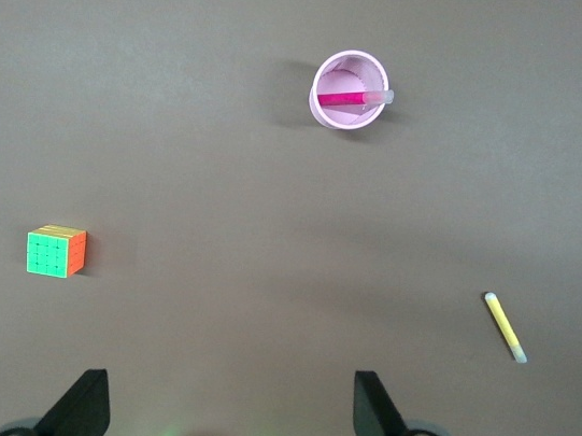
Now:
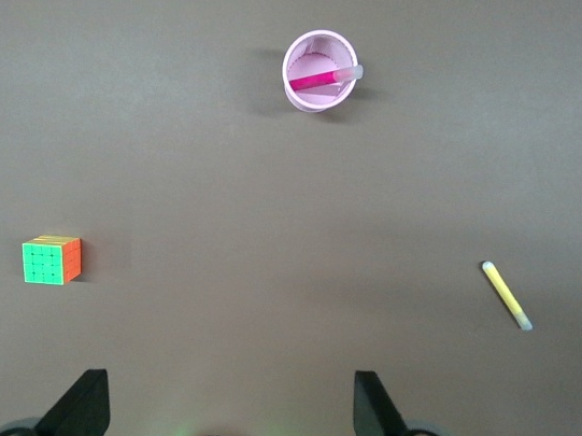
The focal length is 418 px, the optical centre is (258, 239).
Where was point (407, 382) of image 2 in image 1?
[399, 403]
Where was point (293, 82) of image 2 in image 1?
[319, 97]
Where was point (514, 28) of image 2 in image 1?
[542, 66]
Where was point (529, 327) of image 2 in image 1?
[524, 360]
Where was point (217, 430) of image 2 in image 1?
[205, 433]
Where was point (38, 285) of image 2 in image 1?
[40, 276]
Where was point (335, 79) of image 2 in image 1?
[364, 100]
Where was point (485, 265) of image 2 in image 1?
[488, 296]
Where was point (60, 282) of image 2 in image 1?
[63, 275]
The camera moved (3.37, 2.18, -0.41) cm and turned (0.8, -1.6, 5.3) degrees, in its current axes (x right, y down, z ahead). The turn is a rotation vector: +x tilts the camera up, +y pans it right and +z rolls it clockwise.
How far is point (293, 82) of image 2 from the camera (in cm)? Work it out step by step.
Match in image 1: (319, 97)
Lens distortion: small
With the camera's turn undone = (319, 97) rotated by (-0.8, 1.6, -5.3) degrees = (318, 97)
Parallax in x = 318 − 293 = 25 px
Pixels from centre = 318 − 258 = 60 px
Depth = (focal length × move right − pixels from centre × move ahead) / parallax = (418 × 3.37 − 60 × (-0.41)) / 25 = (1408.66 − (-24.6)) / 25 = 1433.26 / 25 = 57.3 cm
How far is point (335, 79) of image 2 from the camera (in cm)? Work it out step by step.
Match in image 1: (364, 100)
Lens distortion: small
With the camera's turn undone = (364, 100) rotated by (-0.8, 1.6, -5.3) degrees = (363, 96)
Parallax in x = 363 − 335 = 28 px
Pixels from centre = 363 − 258 = 105 px
Depth = (focal length × move right − pixels from centre × move ahead) / parallax = (418 × 3.37 − 105 × (-0.41)) / 28 = (1408.66 − (-43.05)) / 28 = 1451.71 / 28 = 51.8 cm
